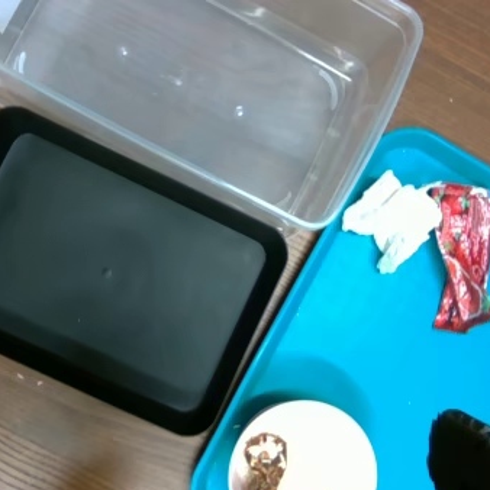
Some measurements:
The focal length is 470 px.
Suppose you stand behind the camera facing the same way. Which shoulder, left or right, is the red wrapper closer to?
Right

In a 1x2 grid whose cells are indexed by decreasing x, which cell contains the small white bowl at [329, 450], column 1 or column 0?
Column 0

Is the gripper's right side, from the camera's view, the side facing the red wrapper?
Yes

